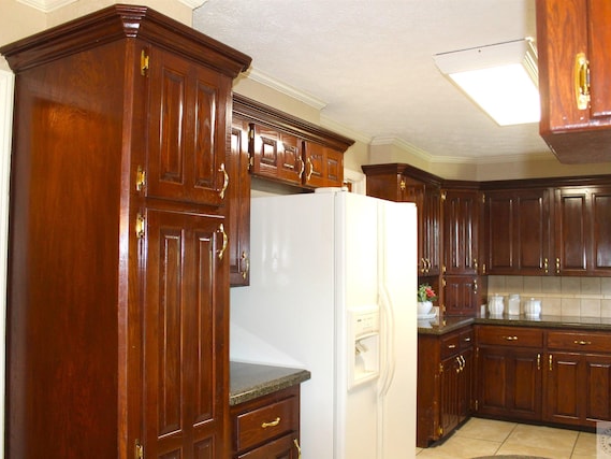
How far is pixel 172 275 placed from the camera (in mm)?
2036

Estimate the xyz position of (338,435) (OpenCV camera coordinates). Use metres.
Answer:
(0.17, 1.03, 2.90)

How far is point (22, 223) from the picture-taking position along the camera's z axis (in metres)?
2.16

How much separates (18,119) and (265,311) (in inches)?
60.4

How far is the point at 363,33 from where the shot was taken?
110 inches

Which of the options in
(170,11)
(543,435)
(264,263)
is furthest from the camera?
(543,435)

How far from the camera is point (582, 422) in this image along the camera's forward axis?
5.05 m

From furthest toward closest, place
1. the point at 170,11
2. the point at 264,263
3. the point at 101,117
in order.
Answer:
1. the point at 264,263
2. the point at 170,11
3. the point at 101,117

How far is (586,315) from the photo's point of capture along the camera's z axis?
568 centimetres

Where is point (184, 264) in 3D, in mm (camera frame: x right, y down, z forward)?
(-440, 128, 2084)

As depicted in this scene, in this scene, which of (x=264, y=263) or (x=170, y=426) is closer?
(x=170, y=426)

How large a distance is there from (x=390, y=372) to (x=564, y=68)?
2.63 meters

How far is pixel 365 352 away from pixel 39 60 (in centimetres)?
219

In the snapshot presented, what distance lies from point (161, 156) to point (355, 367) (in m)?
1.75

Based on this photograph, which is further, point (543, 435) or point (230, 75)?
point (543, 435)

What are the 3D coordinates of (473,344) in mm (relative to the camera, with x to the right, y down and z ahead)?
(1557, 1068, 5403)

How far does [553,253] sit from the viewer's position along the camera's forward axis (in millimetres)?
5567

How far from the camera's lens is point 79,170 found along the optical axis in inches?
78.3

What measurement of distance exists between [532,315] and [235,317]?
3.61 m

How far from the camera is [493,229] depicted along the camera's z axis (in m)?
5.87

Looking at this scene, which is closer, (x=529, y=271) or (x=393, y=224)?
(x=393, y=224)

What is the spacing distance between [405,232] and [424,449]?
197cm

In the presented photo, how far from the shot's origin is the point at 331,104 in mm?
4079
